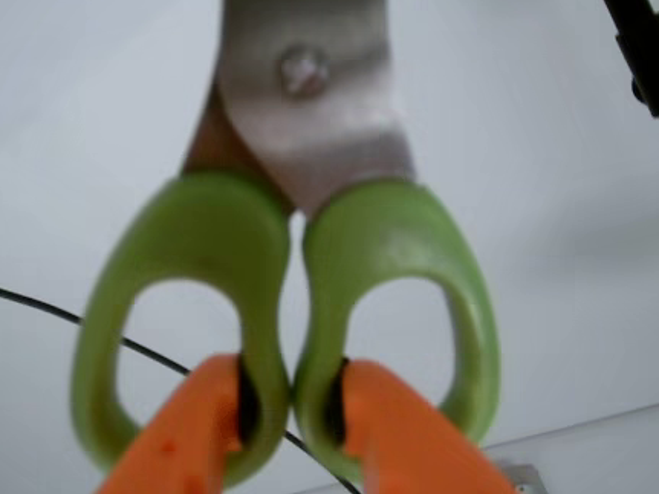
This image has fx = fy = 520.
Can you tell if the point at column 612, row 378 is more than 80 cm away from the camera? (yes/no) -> No
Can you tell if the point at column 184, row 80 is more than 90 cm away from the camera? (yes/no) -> No
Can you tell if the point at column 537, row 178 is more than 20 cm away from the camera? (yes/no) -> Yes
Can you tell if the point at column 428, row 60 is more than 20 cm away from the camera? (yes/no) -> Yes
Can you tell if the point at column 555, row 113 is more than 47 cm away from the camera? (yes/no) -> No
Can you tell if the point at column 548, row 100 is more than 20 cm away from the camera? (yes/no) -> Yes
